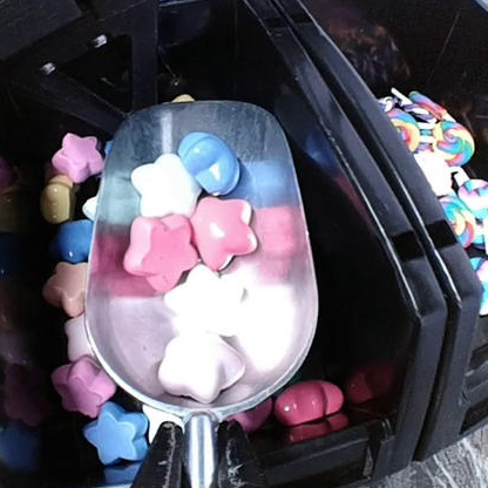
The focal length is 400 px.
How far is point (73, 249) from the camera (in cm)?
15.6
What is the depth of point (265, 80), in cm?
13.5
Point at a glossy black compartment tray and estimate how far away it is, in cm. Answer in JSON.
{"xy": [228, 46], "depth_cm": 15.7}
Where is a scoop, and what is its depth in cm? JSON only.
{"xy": [129, 318], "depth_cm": 10.3}
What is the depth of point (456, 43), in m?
0.166
